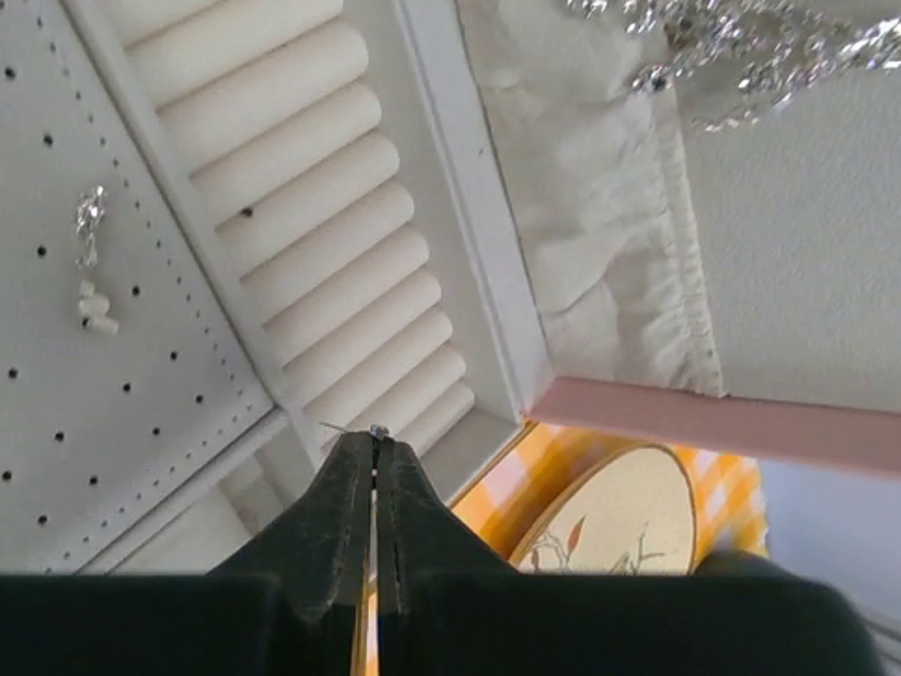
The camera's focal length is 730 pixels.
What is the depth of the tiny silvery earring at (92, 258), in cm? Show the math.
Actual size ≈ 2.6 cm
Edges: (86, 193), (99, 332)
Apparent size = √((99 - 86)² + (332 - 193)²) = 140 px
Distance = focal length · actual size / apparent size = 730 · 2.6 / 140 = 13.6 cm
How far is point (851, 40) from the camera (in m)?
0.14
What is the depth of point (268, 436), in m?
0.17
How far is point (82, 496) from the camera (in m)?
0.15
